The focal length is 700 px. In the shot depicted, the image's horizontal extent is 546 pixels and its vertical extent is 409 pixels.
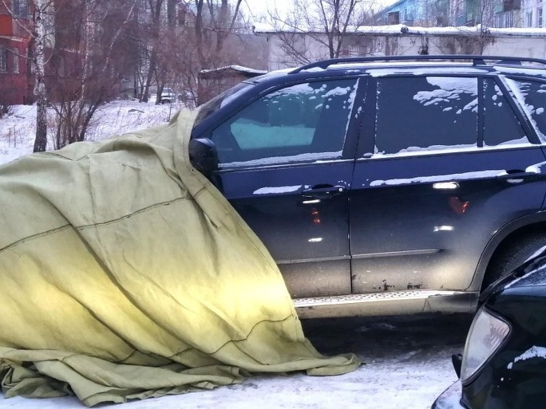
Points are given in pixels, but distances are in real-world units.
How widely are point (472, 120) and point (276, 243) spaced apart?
4.89 ft

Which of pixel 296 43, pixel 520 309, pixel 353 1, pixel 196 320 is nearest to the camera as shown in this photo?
pixel 520 309

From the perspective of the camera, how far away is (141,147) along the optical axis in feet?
15.2

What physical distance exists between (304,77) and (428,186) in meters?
1.11

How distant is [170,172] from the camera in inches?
173

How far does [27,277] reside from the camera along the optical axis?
416 centimetres

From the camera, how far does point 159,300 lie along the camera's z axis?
13.4 feet

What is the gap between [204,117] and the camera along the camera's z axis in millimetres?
4647

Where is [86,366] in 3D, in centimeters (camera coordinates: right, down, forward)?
(-102, 90, 409)

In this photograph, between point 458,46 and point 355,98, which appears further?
point 458,46

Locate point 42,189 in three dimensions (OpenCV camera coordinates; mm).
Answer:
(-1320, -93, 4271)

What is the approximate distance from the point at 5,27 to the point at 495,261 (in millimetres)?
31568

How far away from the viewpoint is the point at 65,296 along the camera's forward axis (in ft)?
13.7

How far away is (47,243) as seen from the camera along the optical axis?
4.16 meters

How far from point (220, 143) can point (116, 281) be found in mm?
1067

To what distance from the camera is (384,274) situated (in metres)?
4.28

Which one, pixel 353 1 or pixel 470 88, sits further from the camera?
pixel 353 1

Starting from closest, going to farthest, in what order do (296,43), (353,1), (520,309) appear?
1. (520,309)
2. (353,1)
3. (296,43)

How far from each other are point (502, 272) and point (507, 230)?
29 centimetres

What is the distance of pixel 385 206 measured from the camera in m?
4.22

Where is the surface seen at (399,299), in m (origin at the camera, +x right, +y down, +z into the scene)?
(0.78, 0.58, 4.26)

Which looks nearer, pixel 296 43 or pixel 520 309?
pixel 520 309

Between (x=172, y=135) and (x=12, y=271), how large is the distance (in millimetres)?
1273
